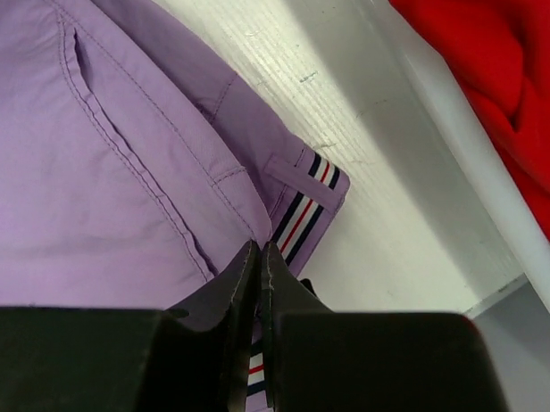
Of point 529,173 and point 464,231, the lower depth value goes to point 529,173.
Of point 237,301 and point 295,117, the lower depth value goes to point 237,301.
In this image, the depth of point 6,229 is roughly 23 cm.
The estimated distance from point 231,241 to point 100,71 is 13 cm.
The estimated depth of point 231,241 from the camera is 22 cm.
